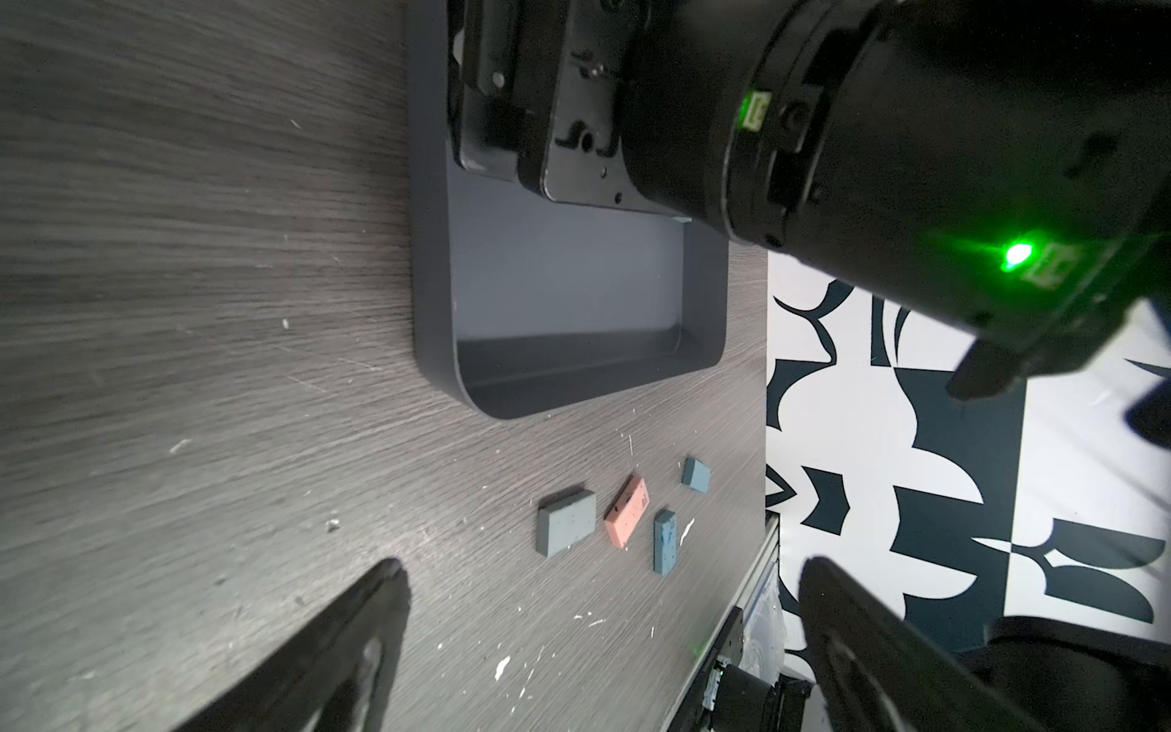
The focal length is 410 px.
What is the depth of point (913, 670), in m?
0.06
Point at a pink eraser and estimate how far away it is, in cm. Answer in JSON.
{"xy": [628, 509], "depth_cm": 30.7}
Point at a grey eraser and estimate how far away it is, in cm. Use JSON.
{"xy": [567, 520], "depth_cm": 25.0}
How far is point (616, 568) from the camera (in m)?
0.32
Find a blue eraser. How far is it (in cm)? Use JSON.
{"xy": [665, 522], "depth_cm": 36.0}
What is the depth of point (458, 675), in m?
0.20
